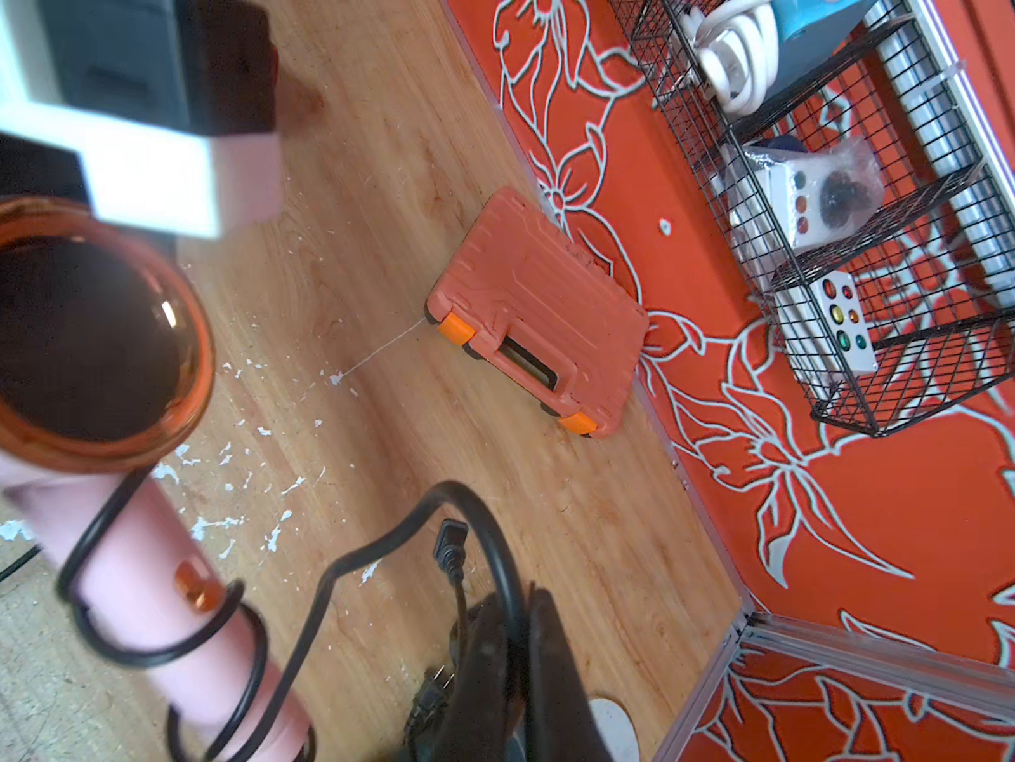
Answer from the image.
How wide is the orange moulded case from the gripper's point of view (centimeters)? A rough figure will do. 26
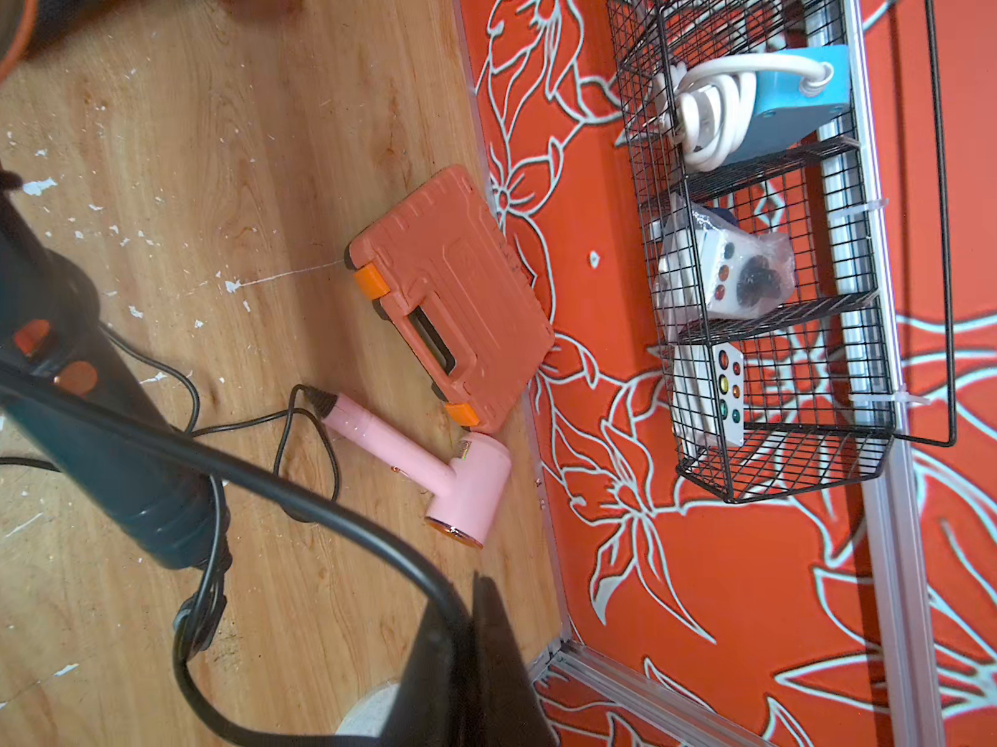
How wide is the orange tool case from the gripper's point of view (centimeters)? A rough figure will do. 26
